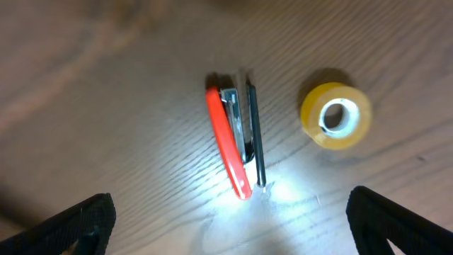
Hey, is the yellow tape roll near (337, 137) within 7.6 inches of your fingertips right now? True or false? Answer: True
